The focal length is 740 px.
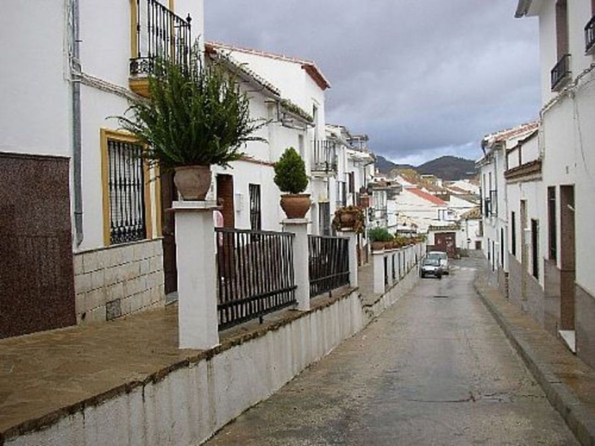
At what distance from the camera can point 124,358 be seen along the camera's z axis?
5.94 m

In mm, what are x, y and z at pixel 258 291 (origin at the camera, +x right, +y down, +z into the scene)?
(-423, 750, 8102)

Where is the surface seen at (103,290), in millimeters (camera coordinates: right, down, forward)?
(-2214, 775, 8523)

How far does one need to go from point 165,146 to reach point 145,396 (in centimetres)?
229

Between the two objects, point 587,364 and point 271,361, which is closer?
point 271,361

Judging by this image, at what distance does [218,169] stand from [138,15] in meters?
5.14

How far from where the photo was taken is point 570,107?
1119 cm

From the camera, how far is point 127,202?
31.1ft

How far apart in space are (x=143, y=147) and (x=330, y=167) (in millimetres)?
20457

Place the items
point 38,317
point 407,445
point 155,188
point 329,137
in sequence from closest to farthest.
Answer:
1. point 407,445
2. point 38,317
3. point 155,188
4. point 329,137

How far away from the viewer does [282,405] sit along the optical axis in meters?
7.38

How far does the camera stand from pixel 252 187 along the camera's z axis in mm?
17016

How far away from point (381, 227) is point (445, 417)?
1804 inches

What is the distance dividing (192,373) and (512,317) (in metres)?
13.4

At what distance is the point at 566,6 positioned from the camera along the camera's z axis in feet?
41.1

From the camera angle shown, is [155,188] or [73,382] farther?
[155,188]

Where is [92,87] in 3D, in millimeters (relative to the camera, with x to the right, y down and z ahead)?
(-2347, -1553, 8516)

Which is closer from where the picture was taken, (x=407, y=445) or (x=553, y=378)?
(x=407, y=445)

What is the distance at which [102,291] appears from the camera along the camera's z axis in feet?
27.9

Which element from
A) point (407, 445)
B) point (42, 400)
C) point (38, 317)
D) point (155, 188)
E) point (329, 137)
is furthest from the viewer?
point (329, 137)

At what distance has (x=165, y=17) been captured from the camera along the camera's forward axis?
10.6m

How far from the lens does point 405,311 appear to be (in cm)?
2120

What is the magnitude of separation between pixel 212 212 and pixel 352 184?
1433 inches
